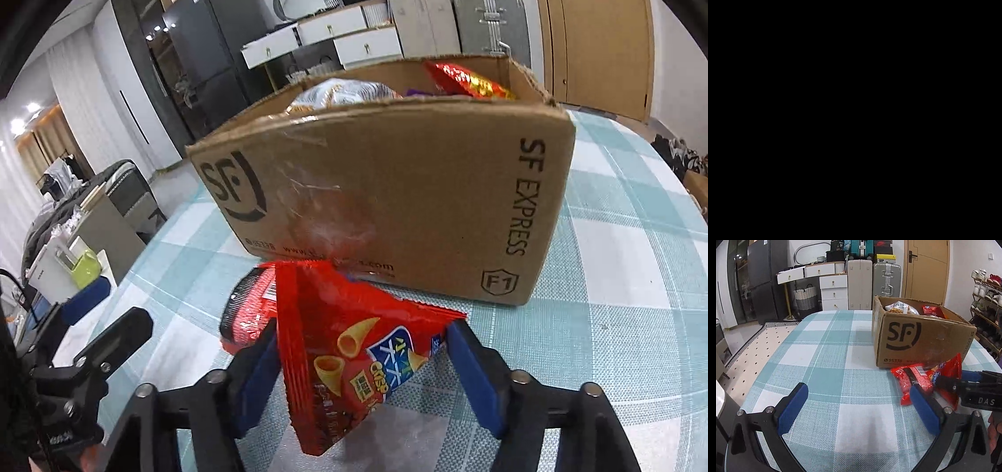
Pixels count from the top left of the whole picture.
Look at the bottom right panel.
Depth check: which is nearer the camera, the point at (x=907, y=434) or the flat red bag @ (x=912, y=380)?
The point at (x=907, y=434).
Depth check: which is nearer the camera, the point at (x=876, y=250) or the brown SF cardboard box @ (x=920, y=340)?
The brown SF cardboard box @ (x=920, y=340).
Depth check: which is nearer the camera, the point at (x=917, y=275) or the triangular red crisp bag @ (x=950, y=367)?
The triangular red crisp bag @ (x=950, y=367).
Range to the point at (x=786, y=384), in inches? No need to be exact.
~7 in.
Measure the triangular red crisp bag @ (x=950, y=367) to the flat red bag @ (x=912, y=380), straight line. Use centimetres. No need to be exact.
~6 cm.
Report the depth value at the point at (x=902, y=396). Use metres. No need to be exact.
~0.18 m.
